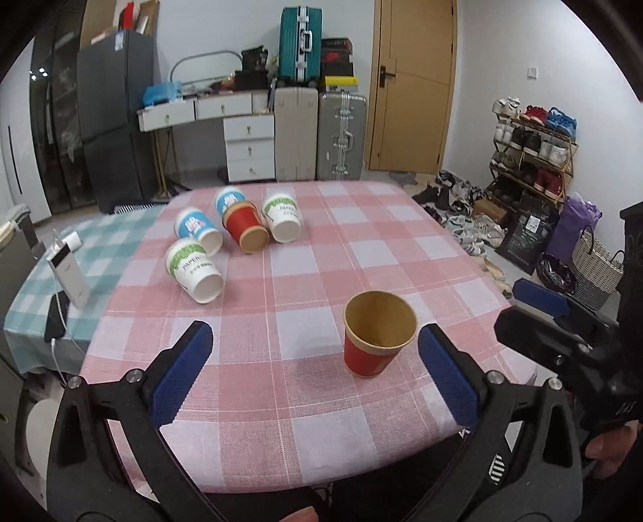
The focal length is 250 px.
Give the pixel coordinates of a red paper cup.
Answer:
(376, 339)

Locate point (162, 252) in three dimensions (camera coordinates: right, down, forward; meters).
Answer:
(-0.312, -0.003, 0.434)

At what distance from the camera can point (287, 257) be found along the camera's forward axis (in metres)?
0.441

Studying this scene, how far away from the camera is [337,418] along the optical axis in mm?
219

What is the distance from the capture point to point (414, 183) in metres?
2.278

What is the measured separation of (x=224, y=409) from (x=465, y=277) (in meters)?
0.448

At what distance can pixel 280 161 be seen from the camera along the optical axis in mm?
1735

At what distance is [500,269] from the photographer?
113.4 cm

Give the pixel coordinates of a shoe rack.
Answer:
[531, 141]

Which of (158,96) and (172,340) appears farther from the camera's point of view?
(158,96)

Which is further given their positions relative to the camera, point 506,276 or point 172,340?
point 506,276

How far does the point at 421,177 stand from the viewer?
249.5cm

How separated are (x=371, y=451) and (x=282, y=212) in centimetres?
40.6

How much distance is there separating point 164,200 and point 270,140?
0.994m

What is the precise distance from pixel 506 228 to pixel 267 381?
1910 mm

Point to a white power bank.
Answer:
[68, 273]

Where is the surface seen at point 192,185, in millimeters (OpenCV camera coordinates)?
(-1104, -612, 1962)

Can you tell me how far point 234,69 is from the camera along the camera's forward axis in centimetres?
155.5

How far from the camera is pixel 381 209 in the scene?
2.034 ft

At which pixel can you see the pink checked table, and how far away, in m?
[362,233], 0.514 m

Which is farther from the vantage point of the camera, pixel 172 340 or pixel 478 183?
pixel 478 183
